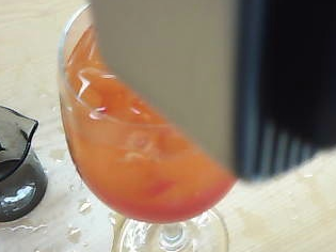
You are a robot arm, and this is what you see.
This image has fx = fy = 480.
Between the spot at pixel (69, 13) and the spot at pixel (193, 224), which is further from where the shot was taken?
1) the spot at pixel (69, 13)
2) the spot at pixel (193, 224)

1

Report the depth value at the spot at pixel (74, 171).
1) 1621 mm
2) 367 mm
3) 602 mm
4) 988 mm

2

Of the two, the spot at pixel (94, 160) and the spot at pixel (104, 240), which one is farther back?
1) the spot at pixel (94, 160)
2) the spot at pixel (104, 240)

2

